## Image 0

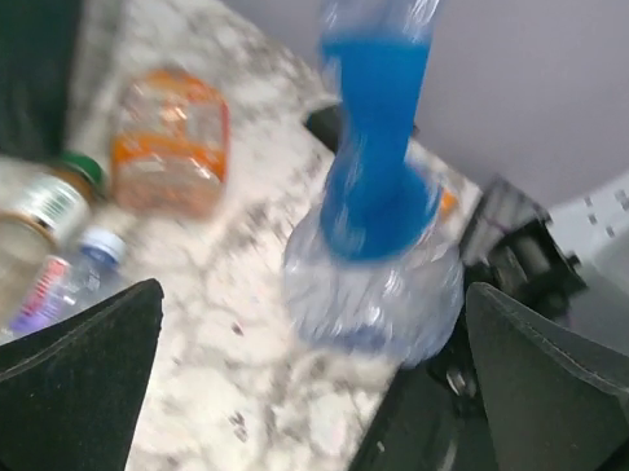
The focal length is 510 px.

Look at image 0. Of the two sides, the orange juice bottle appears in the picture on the left.
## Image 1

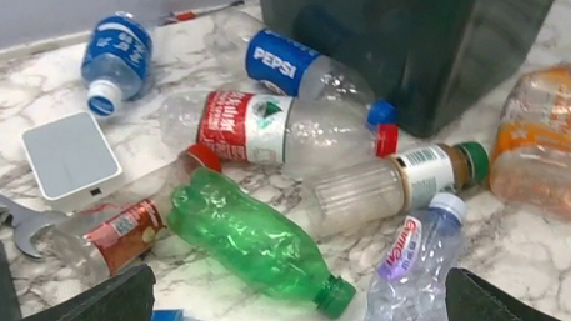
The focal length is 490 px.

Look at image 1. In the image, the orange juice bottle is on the right.
